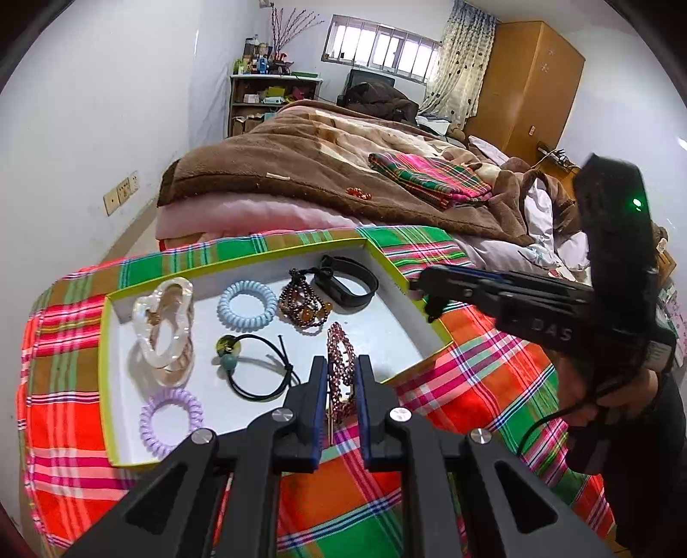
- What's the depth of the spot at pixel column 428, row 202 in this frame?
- I'd say 60.2 centimeters.
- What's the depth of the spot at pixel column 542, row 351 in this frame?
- I'd say 26.6 centimeters.
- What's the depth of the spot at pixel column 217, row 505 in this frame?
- I'd say 5.1 centimeters.
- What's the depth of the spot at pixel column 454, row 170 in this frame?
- I'd say 81.1 centimeters.
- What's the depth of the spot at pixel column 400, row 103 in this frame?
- I'd say 175.9 centimeters.
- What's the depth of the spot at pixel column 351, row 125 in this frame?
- I'd say 89.4 centimeters.
